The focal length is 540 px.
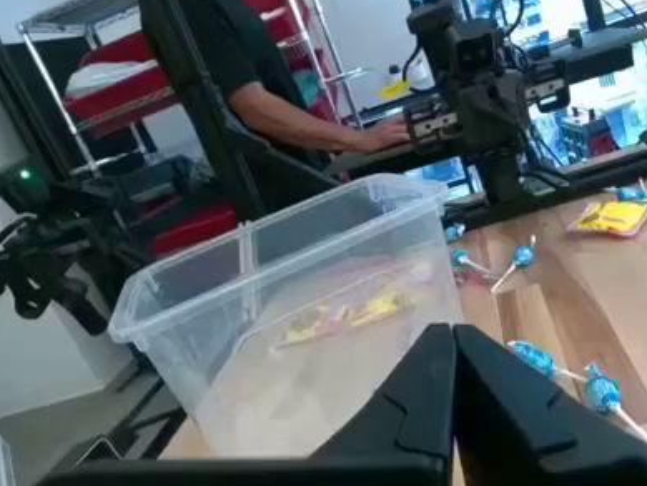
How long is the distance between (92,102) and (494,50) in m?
2.50

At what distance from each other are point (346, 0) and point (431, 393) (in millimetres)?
3139

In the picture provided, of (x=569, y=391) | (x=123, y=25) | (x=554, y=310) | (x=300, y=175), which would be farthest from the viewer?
(x=123, y=25)

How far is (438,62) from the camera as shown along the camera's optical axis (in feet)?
2.00

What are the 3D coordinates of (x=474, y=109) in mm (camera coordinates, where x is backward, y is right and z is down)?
(-550, 159, -140)

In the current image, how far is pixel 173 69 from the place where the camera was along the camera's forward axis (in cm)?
74.2

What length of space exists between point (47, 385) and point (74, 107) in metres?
1.37

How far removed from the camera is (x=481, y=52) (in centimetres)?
56.1

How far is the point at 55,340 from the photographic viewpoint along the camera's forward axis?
2.81m

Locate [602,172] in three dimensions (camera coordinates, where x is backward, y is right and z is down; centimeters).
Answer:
(-71.9, 39.7, -10.1)

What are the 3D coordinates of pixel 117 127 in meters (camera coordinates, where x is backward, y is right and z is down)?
(-2.774, -0.972, -0.554)

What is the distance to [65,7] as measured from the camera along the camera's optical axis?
2.77 m

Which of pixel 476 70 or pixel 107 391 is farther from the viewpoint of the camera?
pixel 107 391

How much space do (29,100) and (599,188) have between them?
9.056ft

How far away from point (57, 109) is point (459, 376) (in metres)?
3.11

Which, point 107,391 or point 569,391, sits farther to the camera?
point 107,391

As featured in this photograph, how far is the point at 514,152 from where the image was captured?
26.94 inches

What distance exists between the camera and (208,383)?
37.4 cm

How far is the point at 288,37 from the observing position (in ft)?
7.98

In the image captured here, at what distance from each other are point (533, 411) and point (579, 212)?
26.01 inches

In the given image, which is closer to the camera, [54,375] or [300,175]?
[300,175]

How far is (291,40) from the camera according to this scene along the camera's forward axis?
2432mm

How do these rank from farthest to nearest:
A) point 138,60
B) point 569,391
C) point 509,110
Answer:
point 138,60, point 509,110, point 569,391
